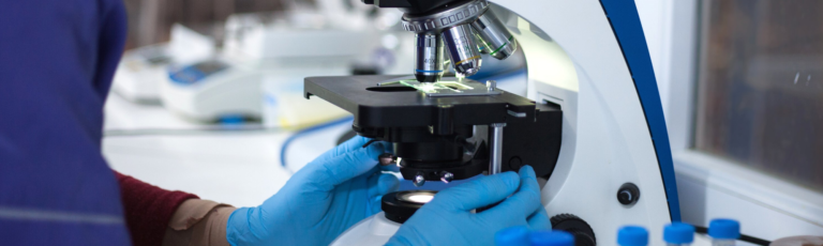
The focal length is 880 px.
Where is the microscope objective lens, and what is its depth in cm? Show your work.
Pixel: (462, 49)
Edges: (454, 26), (470, 75)
Apparent span = √((470 - 454)² + (75 - 26)²) = 52 px
Actual span ≈ 3.9 cm
Distance from the camera = focal length · actual span / apparent span = 880 · 3.9 / 52 = 66.0 cm
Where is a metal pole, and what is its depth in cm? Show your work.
Pixel: (496, 149)
Edges: (494, 173), (498, 123)
Apparent span = √((498 - 494)² + (173 - 123)²) = 50 px
Actual span ≈ 3.9 cm
Distance from the camera = focal length · actual span / apparent span = 880 · 3.9 / 50 = 68.6 cm
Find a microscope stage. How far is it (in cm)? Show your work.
Pixel: (414, 103)
Edges: (304, 92), (534, 113)
Apparent span = √((534 - 304)² + (113 - 92)²) = 231 px
Actual span ≈ 16.8 cm
Distance from the camera = focal length · actual span / apparent span = 880 · 16.8 / 231 = 64.0 cm
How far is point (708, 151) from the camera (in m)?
0.801
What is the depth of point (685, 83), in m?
0.802
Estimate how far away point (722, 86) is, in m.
0.792
